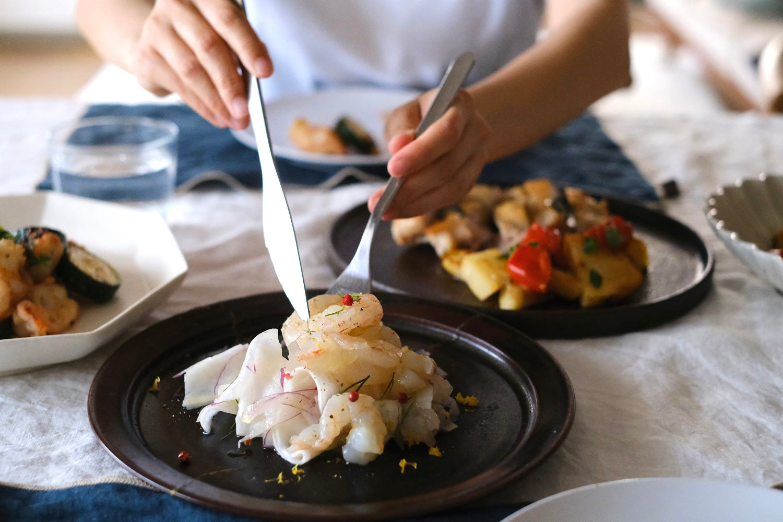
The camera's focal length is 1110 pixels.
How far into the scene is the silver fork, counting from the camera? Use a full sentence.
The silver fork has a depth from the camera of 618 millimetres.
The length of the folded cloth at pixel (x=541, y=161) is what? Use a full sentence.
Based on the photo, the length of the folded cloth at pixel (x=541, y=161) is estimated at 478 millimetres.
Could you tell me how long the roasted vegetable dish at pixel (x=532, y=245) is in the real world? Use a full sentence.
Along its longest axis, the roasted vegetable dish at pixel (x=532, y=245) measures 157 millimetres.
